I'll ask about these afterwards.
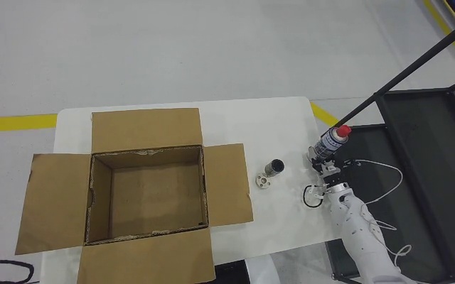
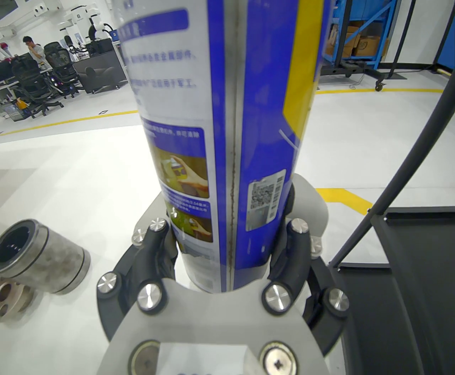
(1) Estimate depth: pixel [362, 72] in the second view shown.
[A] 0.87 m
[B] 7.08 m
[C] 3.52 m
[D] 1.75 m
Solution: [D]
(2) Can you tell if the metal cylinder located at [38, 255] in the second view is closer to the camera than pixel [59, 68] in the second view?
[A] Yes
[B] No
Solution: [A]
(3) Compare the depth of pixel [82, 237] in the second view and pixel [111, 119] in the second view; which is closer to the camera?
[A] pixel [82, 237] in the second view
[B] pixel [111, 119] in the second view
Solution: [A]
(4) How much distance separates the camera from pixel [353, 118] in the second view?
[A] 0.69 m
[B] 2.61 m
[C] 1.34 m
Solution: [C]
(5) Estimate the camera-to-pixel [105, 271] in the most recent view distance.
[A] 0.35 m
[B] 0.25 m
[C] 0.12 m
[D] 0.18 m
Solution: [D]
